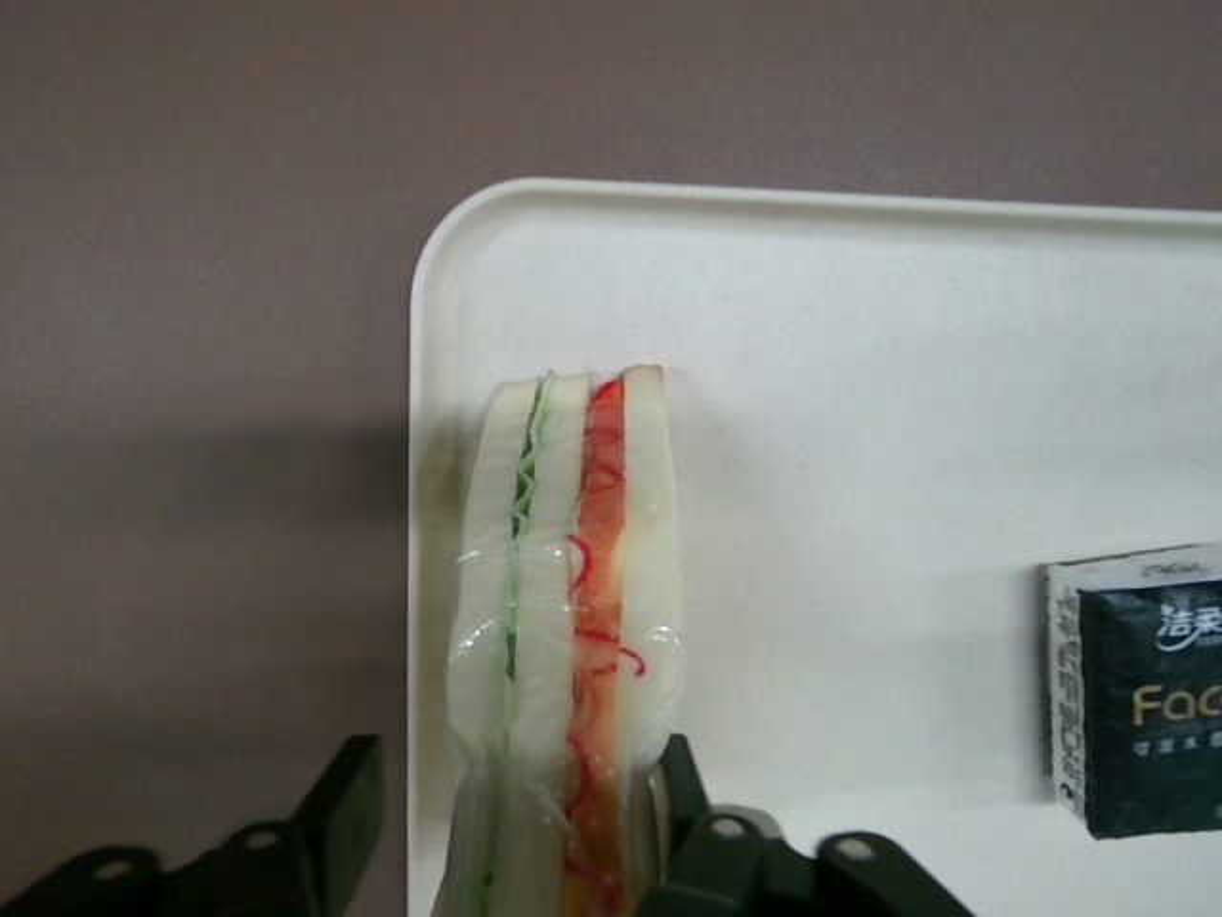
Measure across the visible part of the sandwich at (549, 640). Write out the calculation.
Real size ≈ 4.4 cm
Opposite edges: (451, 636), (680, 647)
Size in pixels = √((680 − 451)² + (647 − 636)²) = 229 px
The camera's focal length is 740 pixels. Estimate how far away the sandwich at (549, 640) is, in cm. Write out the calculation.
Depth = focal length × real size / size in pixels = 740 × 4.4 / 229 = 14.2 cm
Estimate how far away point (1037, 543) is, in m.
0.220
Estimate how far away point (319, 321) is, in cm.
21.3
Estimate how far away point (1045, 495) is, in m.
0.218
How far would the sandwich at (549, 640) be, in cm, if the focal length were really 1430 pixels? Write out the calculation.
Depth = focal length × real size / size in pixels = 1430 × 4.4 / 229 = 27.5 cm
